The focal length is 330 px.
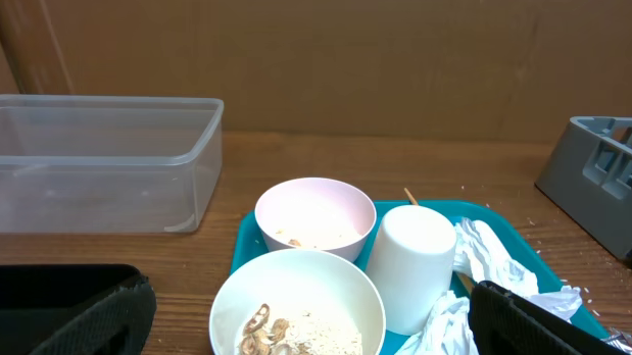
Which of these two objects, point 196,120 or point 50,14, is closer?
point 196,120

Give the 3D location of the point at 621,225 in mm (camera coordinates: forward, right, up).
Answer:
(357, 330, -52)

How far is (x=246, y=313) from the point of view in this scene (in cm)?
26.2

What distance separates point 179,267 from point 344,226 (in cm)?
17.2

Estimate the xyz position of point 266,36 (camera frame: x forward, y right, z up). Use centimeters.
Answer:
(53.9, -8.0, 23.1)

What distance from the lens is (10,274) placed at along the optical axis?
25.9cm

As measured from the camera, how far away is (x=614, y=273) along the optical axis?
13.27 inches

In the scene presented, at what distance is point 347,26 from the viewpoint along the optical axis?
1.738ft

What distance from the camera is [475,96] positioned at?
22.92 inches

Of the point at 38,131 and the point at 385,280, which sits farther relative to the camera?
the point at 38,131

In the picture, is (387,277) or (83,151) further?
(83,151)

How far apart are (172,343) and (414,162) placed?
41.6 cm

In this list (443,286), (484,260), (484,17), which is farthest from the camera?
(484,17)

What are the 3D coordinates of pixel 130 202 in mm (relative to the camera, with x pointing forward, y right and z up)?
(338, -191, -26)

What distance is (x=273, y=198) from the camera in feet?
1.15

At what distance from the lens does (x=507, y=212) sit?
42.5 cm

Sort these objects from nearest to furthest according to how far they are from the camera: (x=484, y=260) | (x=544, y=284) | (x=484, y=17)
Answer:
1. (x=484, y=260)
2. (x=544, y=284)
3. (x=484, y=17)

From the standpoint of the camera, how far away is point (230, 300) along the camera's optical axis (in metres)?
0.25

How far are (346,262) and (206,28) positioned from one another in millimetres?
459

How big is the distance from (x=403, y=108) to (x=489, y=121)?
0.16 m

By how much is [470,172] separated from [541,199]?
10.0 cm

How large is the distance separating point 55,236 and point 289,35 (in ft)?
1.39

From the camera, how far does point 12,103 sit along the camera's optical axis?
1.427 ft
